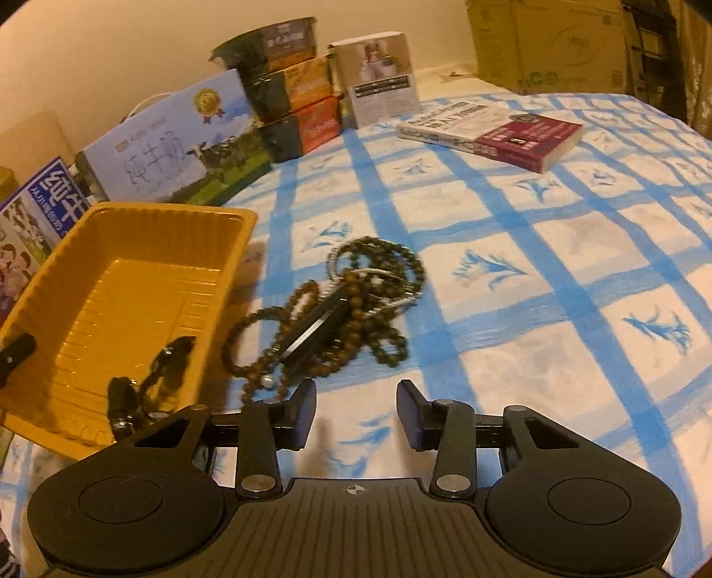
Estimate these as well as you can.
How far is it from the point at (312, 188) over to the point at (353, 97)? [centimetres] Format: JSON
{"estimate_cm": 26.3}
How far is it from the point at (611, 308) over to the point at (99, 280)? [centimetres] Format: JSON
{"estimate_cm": 49.1}
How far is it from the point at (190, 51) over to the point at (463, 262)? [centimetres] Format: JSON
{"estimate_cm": 123.0}
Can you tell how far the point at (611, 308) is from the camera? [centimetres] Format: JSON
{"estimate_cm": 19.2}
